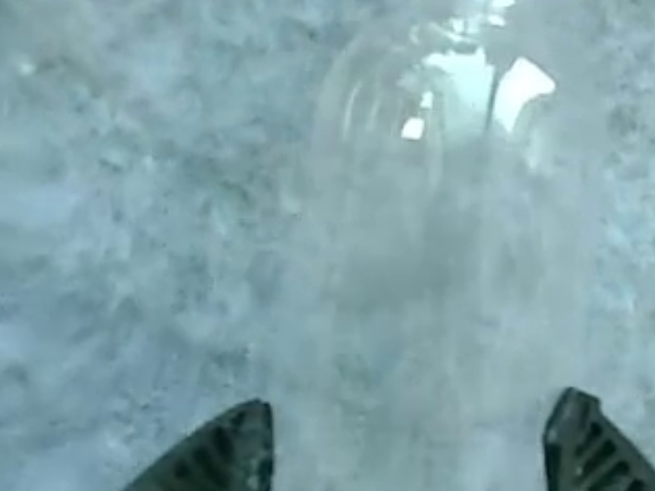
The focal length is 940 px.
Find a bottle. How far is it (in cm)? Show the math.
Position in the image: (437, 252)
Endpoints: (275, 312), (581, 346)
Apparent size = sqrt((581 - 275)^2 + (346 - 312)^2) = 308 px
Actual size: about 5.1 cm
Distance = focal length * actual size / apparent size = 940 * 5.1 / 308 = 15.6 cm
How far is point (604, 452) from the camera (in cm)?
11.4
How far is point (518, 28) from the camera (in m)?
0.17
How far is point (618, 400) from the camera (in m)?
0.16
